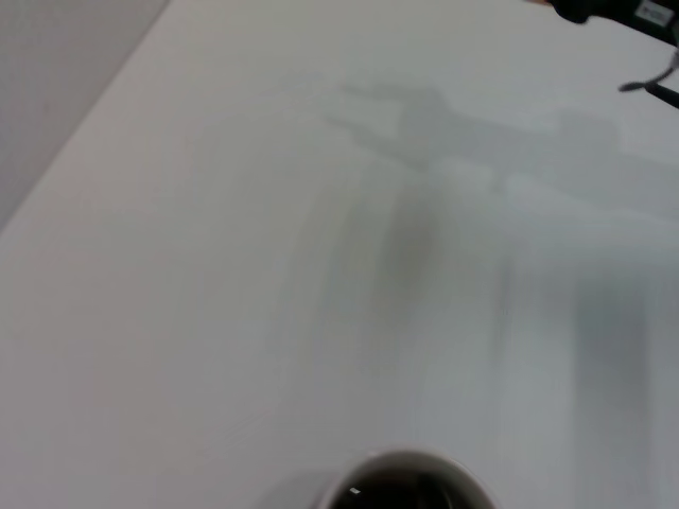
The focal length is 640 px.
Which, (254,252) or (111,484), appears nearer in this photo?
(111,484)

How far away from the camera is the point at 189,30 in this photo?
562mm

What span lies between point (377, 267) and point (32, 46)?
0.853 ft

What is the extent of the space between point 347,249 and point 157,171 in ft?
0.49

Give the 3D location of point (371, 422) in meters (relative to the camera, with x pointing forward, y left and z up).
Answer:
(0.365, -0.022, -0.093)

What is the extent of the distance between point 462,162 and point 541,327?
5.78 inches

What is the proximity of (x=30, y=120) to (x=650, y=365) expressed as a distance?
42.5 cm

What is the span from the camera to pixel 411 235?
448 millimetres

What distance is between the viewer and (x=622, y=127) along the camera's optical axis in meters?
0.53

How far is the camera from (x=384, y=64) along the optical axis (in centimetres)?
55.8

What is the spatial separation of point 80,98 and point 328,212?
20.4cm

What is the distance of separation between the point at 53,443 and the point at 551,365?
28.7 centimetres

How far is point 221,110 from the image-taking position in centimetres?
50.6

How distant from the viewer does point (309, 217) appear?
1.477 feet

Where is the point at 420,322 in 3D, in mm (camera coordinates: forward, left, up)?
(407, -56, -41)

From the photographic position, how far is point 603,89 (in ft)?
1.84

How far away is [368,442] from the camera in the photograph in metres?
0.36

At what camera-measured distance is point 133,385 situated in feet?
1.21

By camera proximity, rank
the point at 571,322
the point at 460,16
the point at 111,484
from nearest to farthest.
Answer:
1. the point at 111,484
2. the point at 571,322
3. the point at 460,16

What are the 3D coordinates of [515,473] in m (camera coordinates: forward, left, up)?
(0.355, -0.099, -0.118)

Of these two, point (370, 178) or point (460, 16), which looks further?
point (460, 16)

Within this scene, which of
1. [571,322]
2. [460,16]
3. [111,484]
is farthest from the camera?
[460,16]

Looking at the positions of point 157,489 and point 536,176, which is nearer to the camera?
point 157,489
